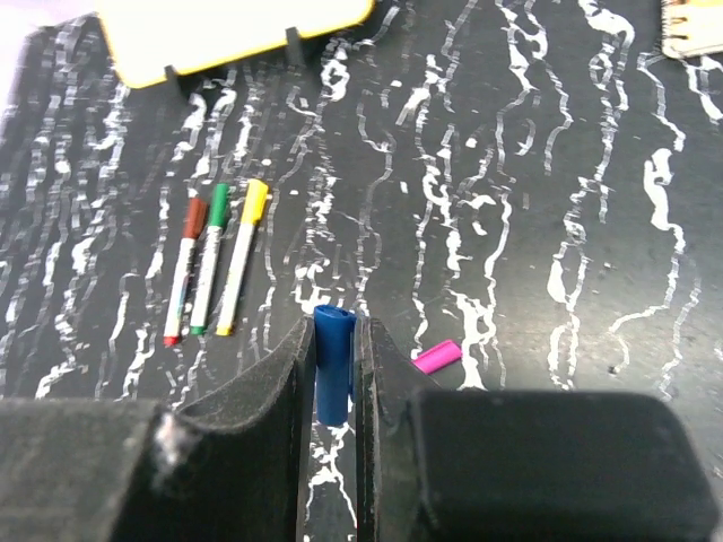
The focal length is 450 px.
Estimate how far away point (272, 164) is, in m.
0.408
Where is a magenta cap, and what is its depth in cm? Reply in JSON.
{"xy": [443, 355], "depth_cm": 29.4}
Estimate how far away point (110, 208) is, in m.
0.496
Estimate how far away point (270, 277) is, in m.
0.380
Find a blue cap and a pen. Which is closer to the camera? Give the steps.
Blue cap: pixel (334, 322), depth ≈ 13.7 cm
Pen: pixel (257, 191), depth ≈ 39.5 cm
Comparison: 13.7 < 39.5
Closer: blue cap
